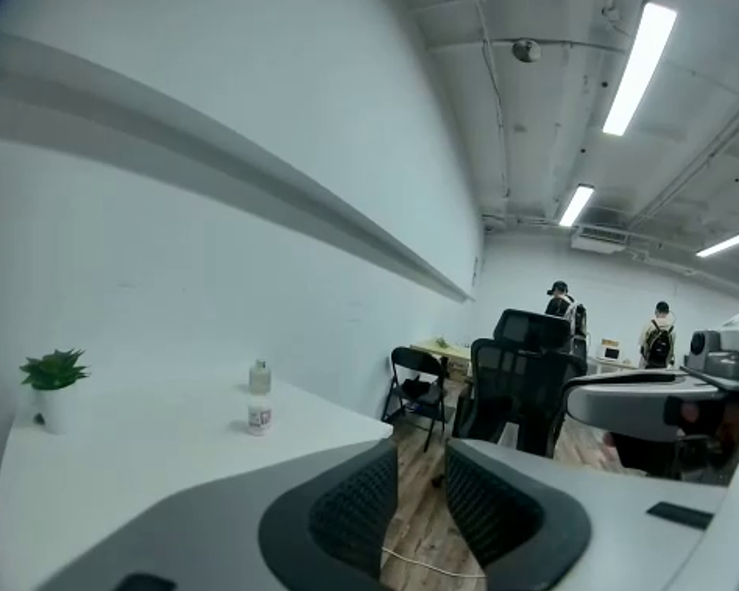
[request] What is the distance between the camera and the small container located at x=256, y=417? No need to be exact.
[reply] I'd say 50 cm.
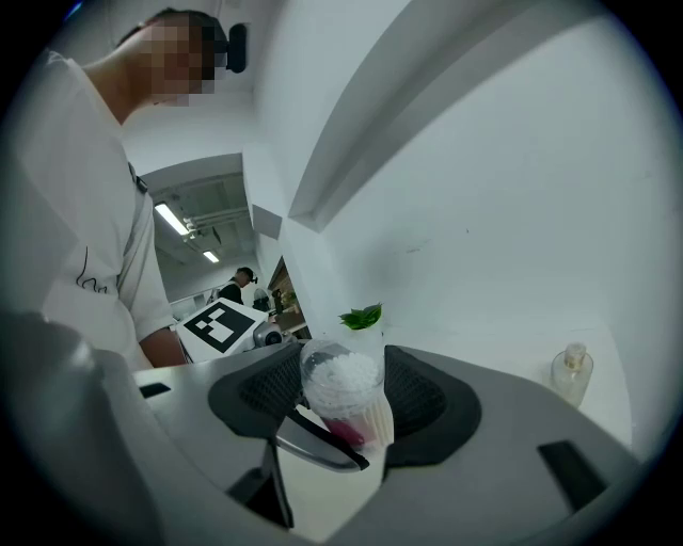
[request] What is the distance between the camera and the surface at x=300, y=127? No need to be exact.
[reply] I'd say 52 cm.
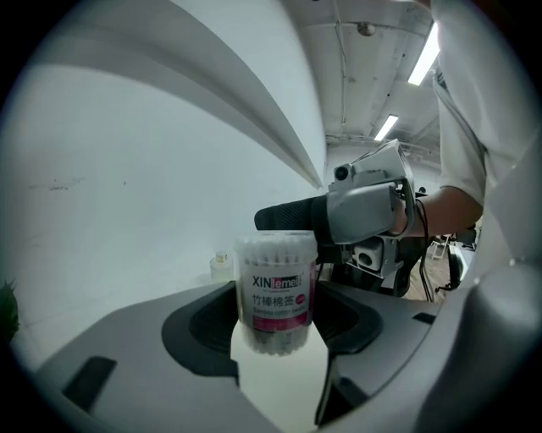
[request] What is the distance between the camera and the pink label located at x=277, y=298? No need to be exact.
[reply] I'd say 8 cm.
